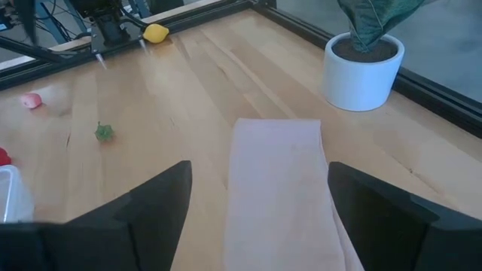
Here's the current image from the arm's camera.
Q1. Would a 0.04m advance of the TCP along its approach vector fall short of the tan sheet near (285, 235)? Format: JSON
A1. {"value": true}

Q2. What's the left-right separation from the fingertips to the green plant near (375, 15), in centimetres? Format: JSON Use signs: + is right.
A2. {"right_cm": 13.0}

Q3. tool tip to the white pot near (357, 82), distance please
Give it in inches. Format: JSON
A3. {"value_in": 10.1}

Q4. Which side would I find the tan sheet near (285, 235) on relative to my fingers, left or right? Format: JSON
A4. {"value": "right"}

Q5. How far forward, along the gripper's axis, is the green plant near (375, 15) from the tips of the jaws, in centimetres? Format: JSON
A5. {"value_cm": 19.2}

